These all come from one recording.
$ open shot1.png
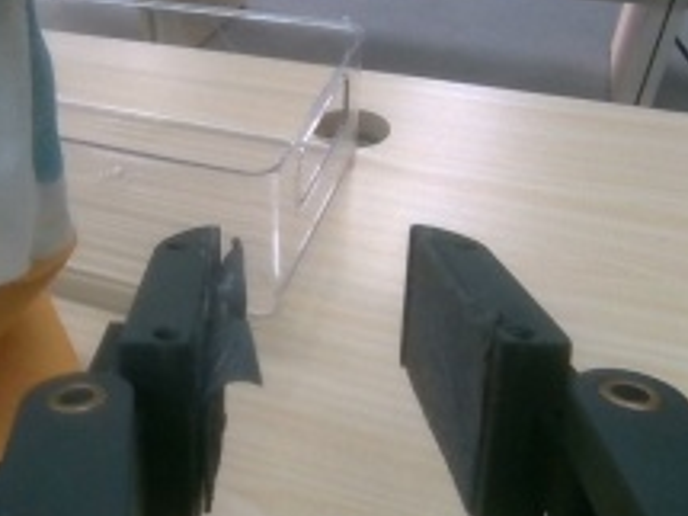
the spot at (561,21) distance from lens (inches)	84.7
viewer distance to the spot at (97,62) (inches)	17.9
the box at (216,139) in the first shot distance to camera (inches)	17.1
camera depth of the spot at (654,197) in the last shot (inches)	16.1
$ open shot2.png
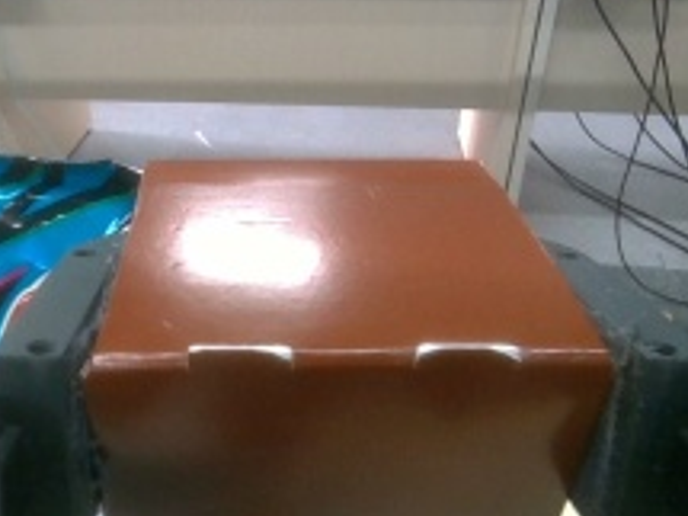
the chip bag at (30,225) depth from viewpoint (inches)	7.3
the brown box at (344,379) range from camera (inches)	2.8
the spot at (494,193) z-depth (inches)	4.1
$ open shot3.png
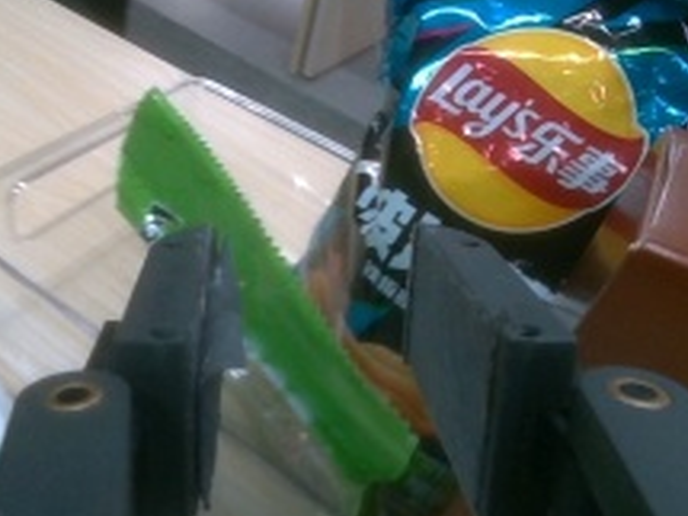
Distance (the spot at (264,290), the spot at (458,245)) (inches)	2.8
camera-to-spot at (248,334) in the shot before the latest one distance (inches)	2.8
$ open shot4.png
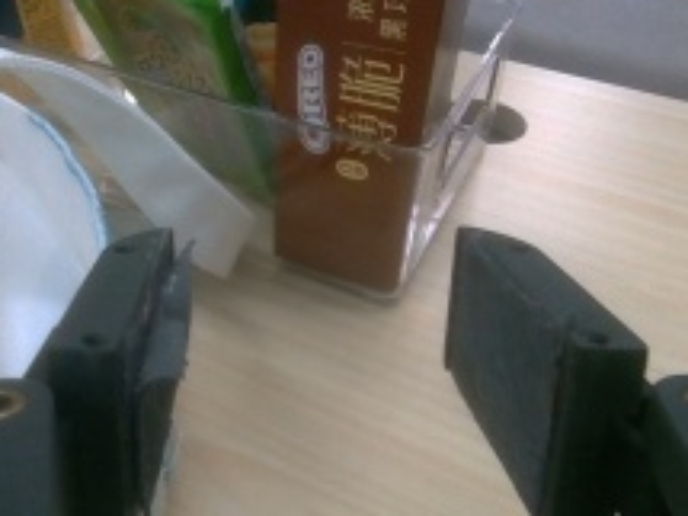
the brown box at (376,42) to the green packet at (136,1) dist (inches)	3.6
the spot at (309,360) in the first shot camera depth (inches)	11.9
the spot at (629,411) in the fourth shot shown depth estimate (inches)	3.0
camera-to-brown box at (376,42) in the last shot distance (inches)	8.7
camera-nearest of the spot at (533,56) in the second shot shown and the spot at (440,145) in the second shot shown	spot at (533,56) in the second shot shown
